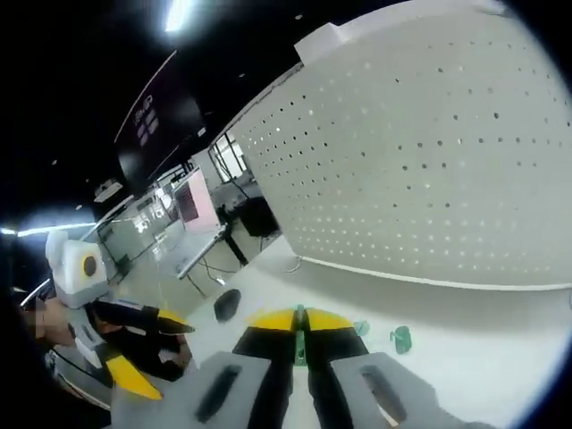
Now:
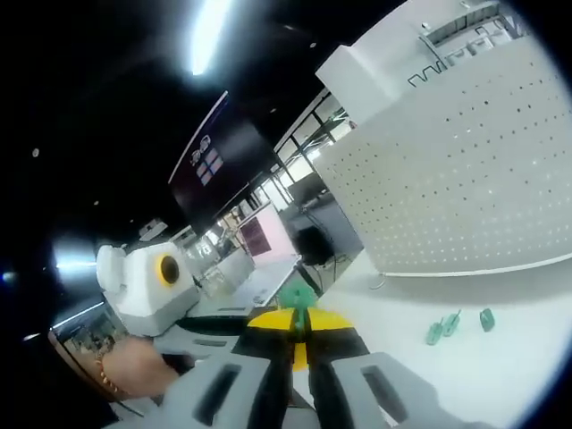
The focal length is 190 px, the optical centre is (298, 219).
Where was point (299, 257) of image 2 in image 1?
[222, 228]
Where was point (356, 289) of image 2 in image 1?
[271, 269]
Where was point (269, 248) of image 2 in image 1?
[196, 216]
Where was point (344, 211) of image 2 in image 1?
[260, 183]
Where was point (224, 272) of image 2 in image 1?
[171, 236]
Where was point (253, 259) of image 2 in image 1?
[185, 226]
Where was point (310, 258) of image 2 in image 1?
[253, 230]
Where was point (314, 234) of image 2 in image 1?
[260, 204]
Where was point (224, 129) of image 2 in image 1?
[165, 89]
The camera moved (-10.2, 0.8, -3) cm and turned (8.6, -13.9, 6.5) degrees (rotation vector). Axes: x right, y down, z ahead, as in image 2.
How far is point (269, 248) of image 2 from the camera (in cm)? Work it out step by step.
Match in image 1: (196, 216)
Lens distortion: too large to triangulate
Depth ≈ 79.9 cm
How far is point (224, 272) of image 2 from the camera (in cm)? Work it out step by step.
Match in image 1: (171, 236)
Lens distortion: too large to triangulate
Depth ≈ 391.3 cm
